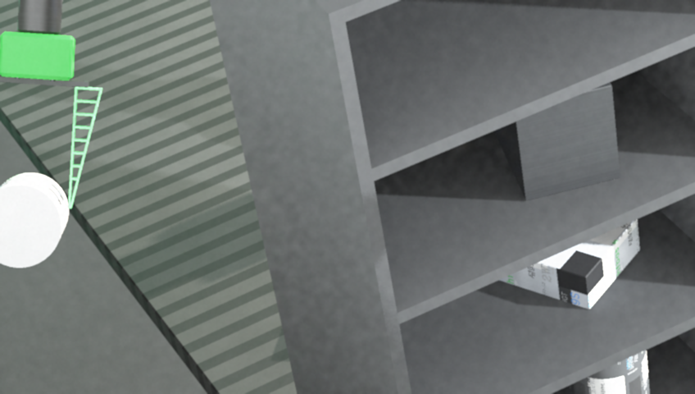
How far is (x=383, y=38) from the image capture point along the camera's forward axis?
5.833 ft

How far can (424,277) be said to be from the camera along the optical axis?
1.75 metres

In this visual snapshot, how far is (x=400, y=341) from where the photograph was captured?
173.8 centimetres

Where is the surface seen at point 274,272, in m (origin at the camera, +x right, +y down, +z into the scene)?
(-0.068, 0.071, 2.001)

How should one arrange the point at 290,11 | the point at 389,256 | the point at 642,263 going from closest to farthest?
the point at 290,11 < the point at 389,256 < the point at 642,263

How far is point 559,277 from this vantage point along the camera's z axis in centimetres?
191.2

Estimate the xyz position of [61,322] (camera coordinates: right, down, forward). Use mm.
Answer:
(-493, 217, 3662)

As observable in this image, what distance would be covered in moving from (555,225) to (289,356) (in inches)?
15.78

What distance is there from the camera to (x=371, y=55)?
5.774ft

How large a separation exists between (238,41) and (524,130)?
0.25 meters

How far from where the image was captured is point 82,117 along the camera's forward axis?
8.443 feet

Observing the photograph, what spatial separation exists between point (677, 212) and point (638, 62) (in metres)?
0.31

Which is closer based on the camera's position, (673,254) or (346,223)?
(346,223)

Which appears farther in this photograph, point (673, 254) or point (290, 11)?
point (673, 254)

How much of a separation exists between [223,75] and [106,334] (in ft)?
3.67

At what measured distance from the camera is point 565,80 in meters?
1.69

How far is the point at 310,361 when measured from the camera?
201.0cm
